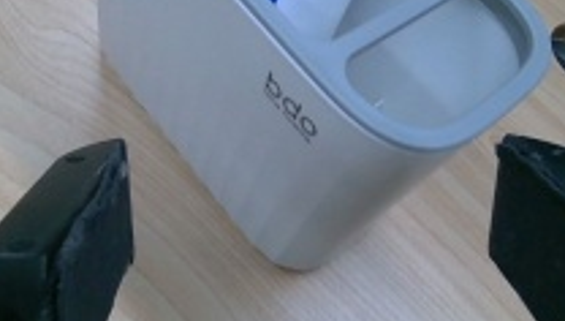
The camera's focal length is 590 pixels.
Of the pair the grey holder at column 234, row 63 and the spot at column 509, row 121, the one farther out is the spot at column 509, row 121.
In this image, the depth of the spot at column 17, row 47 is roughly 9.9 inches.
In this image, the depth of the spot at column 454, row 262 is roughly 10.2 inches.
